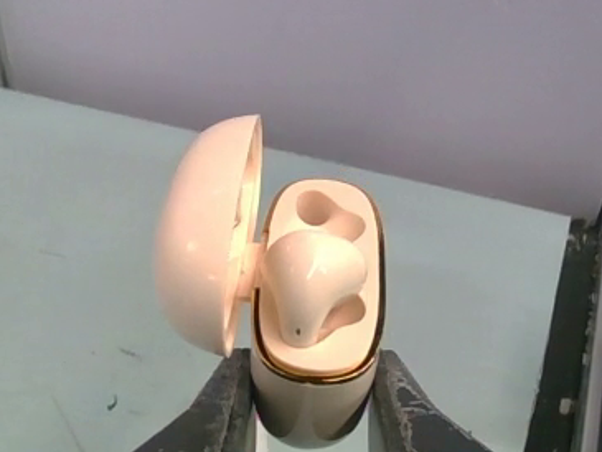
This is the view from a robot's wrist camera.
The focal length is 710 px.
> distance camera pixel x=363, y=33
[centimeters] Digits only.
70.2
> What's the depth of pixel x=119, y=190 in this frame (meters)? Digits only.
0.667
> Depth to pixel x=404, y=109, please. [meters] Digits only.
0.724
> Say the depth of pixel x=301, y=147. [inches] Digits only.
31.2
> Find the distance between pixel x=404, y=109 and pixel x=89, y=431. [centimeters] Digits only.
44.7
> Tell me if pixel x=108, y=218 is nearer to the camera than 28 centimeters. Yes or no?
no
